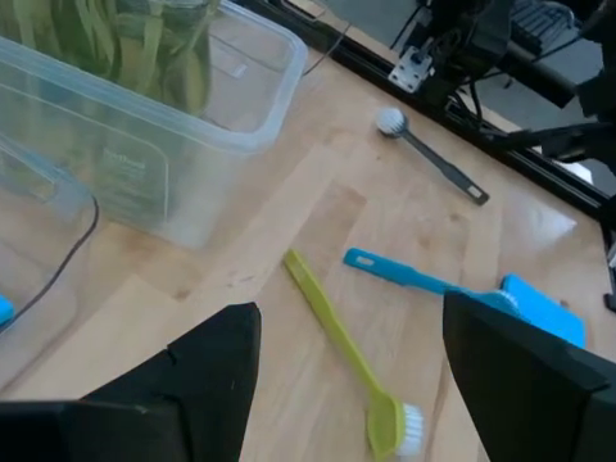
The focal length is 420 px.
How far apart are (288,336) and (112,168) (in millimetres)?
196

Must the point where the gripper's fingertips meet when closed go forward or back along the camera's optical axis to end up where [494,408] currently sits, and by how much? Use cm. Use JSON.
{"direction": "back", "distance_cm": 2.9}

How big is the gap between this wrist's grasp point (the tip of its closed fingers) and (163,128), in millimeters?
205

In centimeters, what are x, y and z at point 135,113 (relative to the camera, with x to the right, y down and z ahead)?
(-10.5, -7.1, 25.2)

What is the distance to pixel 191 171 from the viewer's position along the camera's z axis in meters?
0.297

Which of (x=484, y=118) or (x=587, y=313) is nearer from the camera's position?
(x=587, y=313)

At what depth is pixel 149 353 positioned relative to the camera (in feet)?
1.001

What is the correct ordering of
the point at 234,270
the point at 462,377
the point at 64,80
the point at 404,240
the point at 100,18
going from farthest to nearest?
1. the point at 404,240
2. the point at 234,270
3. the point at 100,18
4. the point at 64,80
5. the point at 462,377

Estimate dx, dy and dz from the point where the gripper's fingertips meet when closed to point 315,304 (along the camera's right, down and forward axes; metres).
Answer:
(-0.004, 0.047, 0.269)

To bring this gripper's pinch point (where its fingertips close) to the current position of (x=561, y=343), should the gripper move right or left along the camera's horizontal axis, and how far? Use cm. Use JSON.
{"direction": "right", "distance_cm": 3.6}

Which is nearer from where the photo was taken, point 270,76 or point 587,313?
point 270,76

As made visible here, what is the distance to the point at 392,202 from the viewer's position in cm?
52.7

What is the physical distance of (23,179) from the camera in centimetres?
30.3

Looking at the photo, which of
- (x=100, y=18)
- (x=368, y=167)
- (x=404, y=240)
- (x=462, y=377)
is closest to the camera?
(x=462, y=377)

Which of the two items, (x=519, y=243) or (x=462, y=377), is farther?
(x=519, y=243)

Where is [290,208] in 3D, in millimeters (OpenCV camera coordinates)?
(-19, -24, 454)

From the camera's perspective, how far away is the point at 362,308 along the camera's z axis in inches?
15.94

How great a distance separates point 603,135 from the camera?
412mm

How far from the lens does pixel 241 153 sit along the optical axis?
0.866 feet

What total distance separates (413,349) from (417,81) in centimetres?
51.0

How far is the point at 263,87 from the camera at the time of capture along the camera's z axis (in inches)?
17.09

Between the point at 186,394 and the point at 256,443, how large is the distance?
0.266m

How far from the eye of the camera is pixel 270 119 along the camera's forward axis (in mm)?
286

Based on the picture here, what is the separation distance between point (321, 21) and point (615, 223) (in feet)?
2.032

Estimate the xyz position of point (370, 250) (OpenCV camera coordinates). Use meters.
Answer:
(0.069, 0.022, 0.459)

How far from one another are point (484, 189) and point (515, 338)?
60.7 centimetres

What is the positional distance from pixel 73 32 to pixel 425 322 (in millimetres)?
392
